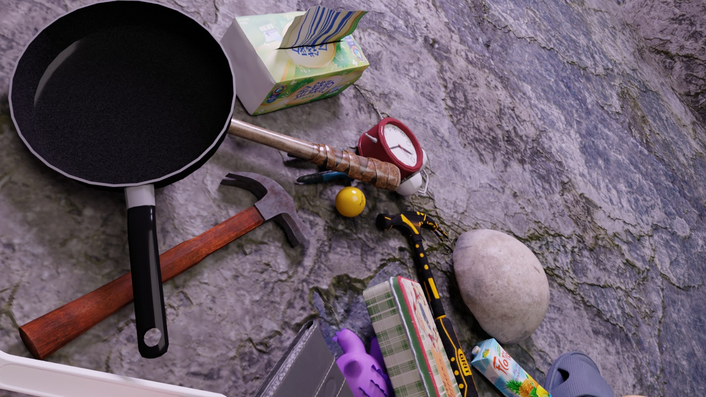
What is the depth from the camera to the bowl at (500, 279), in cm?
74.2
